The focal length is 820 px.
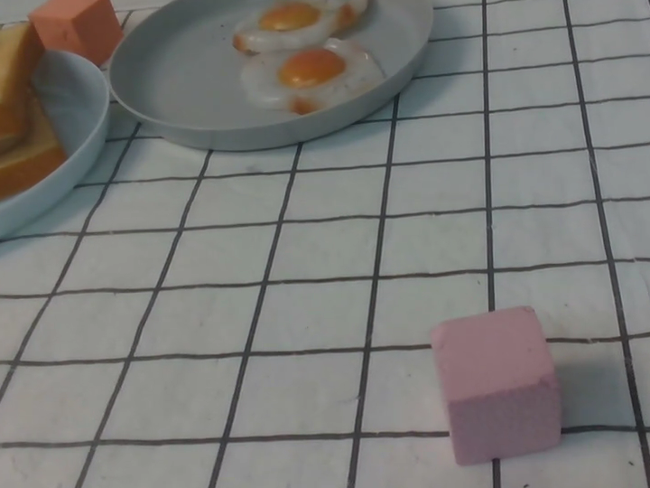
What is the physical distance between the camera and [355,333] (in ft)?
1.051

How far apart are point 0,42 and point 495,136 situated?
0.281 meters

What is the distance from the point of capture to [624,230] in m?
0.334

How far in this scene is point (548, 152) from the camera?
1.260 feet

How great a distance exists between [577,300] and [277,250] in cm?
13.3

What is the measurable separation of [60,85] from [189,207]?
0.149m

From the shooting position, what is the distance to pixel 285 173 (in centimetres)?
41.2

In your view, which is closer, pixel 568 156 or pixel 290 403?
pixel 290 403

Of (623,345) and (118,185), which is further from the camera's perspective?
(118,185)

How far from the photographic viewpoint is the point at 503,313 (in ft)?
0.869

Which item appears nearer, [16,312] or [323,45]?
[16,312]

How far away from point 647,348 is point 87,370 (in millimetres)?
217

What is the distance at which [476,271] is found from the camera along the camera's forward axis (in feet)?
1.094

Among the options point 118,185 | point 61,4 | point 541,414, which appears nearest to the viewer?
point 541,414

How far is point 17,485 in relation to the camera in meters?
0.298

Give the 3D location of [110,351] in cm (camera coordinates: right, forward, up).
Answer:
(-8.7, 34.1, -4.4)

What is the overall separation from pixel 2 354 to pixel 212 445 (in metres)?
0.112

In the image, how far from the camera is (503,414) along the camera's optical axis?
248 mm

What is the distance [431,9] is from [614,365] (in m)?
0.263

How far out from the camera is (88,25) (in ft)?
1.715

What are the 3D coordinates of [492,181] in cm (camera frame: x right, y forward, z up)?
(7.7, 37.5, 2.9)

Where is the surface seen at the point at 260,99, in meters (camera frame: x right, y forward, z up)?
(-0.035, 0.459, 0.079)

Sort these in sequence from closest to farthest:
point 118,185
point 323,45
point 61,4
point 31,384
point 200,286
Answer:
point 31,384, point 200,286, point 118,185, point 323,45, point 61,4
